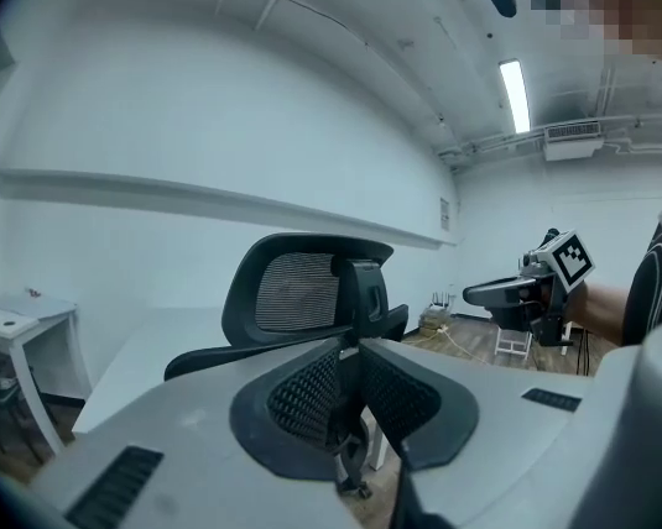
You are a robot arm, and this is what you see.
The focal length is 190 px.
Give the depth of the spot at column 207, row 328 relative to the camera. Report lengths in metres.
1.04

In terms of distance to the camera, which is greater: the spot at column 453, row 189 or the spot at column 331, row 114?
spot at column 453, row 189

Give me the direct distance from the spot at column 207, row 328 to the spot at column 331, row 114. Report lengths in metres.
1.87

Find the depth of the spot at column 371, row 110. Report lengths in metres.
1.59

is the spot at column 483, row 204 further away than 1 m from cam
Yes.

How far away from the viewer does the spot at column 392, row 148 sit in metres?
1.82

